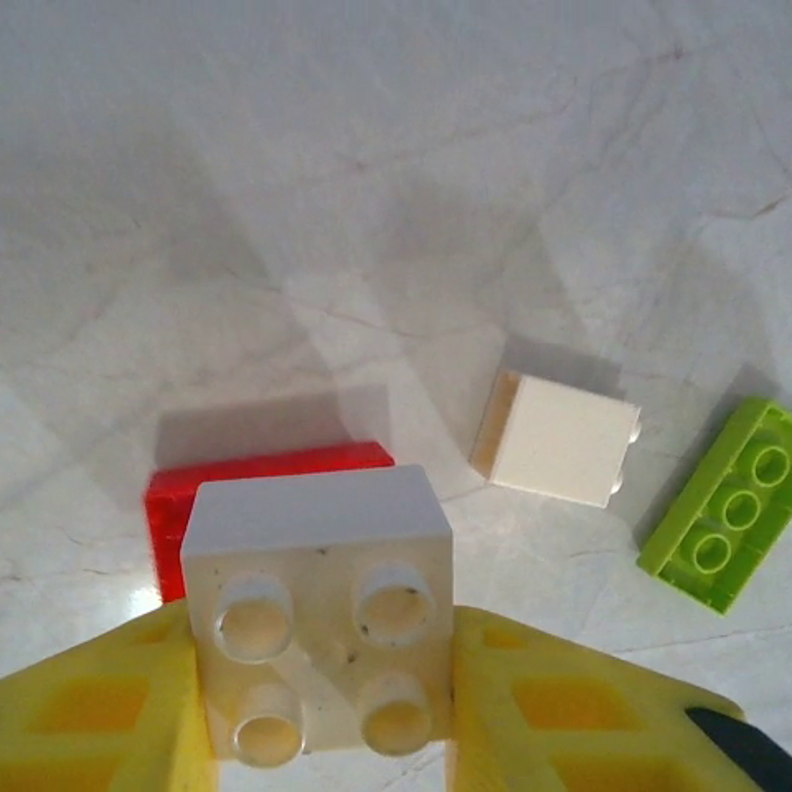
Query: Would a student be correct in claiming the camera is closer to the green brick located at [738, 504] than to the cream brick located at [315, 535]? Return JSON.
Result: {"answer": "no"}
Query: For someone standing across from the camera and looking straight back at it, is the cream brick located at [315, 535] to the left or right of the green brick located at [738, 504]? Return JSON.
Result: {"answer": "right"}
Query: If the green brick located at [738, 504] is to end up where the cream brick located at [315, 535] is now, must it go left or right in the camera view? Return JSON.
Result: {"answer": "left"}
